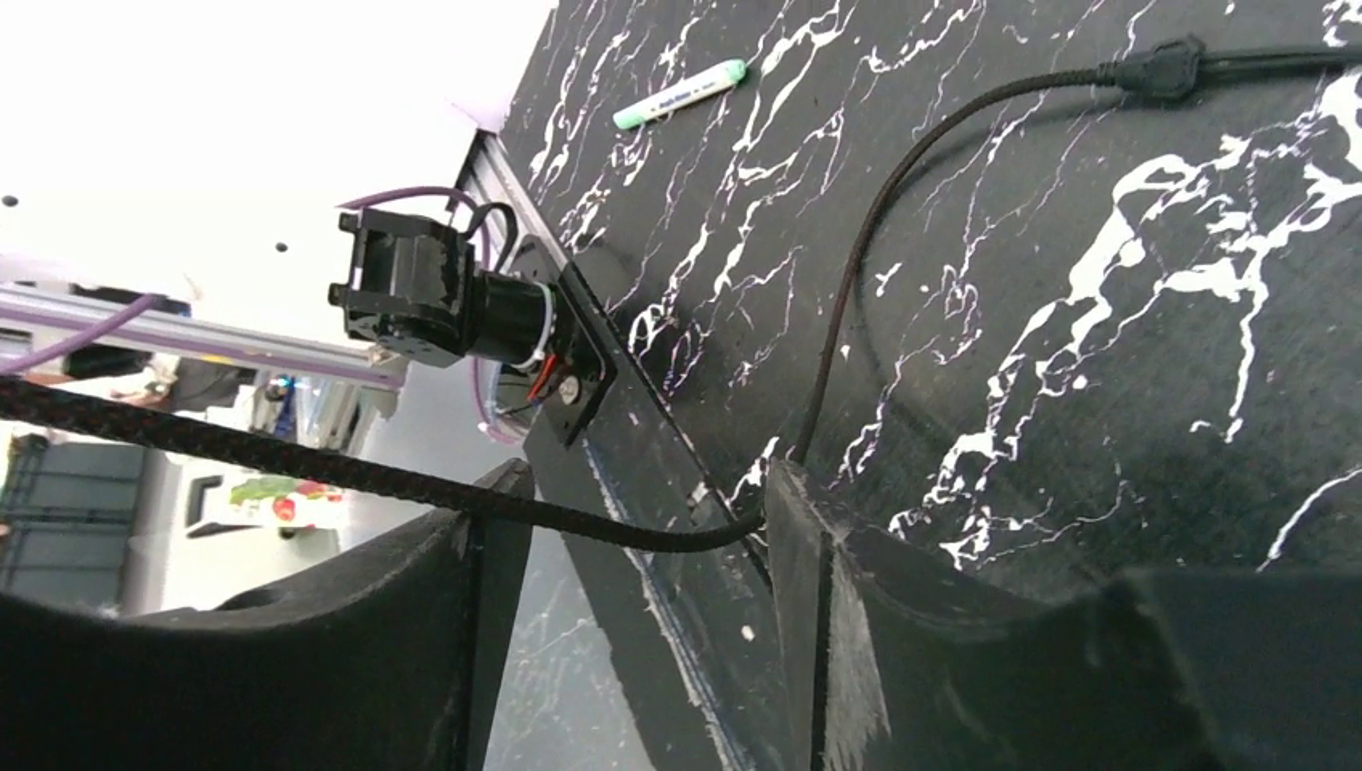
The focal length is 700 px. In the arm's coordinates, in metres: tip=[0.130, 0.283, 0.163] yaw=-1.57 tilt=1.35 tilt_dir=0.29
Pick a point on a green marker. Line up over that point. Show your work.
Green marker: pixel (725, 73)
Spot straight below the gripper: (999, 529)
Gap right in the picture ≈ -0.108 m
Gap up in the picture ≈ 0.267 m
Picture right, in the arm's axes = (cos(yaw), sin(yaw)) = (cos(-1.57), sin(-1.57)) = (0.001, -1.000)
Picture up, in the arm's axes = (-sin(yaw), cos(yaw)) = (1.000, 0.001)
Move = gap right · picture right + gap up · picture up = -0.108 · (0.001, -1.000) + 0.267 · (1.000, 0.001) = (0.267, 0.108) m
Target = tip + move = (0.130, 0.283) + (0.267, 0.108) = (0.397, 0.391) m
Distance to move = √(0.267² + 0.108²) = 0.288 m
Lined up to begin with (within 0.02 m)? 0.288 ≥ 0.02, so no
